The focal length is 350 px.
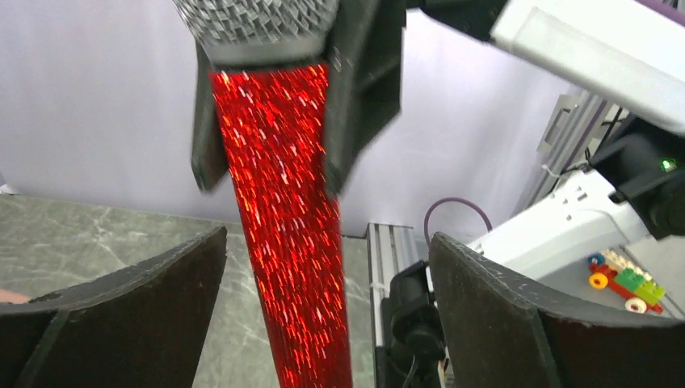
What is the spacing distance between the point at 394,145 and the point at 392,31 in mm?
474

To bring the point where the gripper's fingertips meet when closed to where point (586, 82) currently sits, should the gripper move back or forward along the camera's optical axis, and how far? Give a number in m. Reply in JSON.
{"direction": "forward", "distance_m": 0.084}

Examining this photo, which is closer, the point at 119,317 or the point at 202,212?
the point at 119,317

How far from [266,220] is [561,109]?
619 mm

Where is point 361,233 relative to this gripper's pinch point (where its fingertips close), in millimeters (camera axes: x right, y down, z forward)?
(47, 59, 573)

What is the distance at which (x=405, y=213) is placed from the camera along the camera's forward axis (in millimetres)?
699

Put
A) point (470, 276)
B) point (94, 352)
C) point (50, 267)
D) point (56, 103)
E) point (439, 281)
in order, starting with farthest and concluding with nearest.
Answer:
point (56, 103), point (50, 267), point (439, 281), point (470, 276), point (94, 352)

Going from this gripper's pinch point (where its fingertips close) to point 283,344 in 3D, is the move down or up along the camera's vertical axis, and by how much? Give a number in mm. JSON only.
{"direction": "down", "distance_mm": 48}

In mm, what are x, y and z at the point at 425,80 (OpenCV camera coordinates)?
(133, -184, 553)

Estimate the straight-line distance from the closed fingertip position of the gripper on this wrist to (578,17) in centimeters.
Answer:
21.0

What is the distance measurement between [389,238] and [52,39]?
2.099 ft

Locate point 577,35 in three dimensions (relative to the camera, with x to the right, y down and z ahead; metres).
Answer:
(0.149, -0.101, 0.218)

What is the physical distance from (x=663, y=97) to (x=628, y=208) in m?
0.09

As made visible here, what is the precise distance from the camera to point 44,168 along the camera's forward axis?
0.65 m

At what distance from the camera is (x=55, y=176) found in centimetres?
65.5

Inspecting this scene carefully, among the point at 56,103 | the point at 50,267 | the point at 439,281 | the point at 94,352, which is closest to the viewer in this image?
the point at 94,352

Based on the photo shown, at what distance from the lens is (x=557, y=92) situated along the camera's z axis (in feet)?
1.85

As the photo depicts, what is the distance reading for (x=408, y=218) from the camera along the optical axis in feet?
2.31

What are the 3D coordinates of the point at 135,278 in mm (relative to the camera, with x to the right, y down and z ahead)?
(-54, 21, 90)

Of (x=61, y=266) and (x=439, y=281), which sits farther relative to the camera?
(x=61, y=266)

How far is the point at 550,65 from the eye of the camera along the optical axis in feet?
0.75

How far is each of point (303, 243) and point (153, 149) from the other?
0.60 m

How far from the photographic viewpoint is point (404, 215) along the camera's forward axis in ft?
2.30

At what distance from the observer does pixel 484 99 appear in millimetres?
569

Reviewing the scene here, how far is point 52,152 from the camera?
0.63 meters

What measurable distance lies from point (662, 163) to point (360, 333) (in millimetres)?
391

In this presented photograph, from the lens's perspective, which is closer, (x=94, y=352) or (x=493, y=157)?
(x=94, y=352)
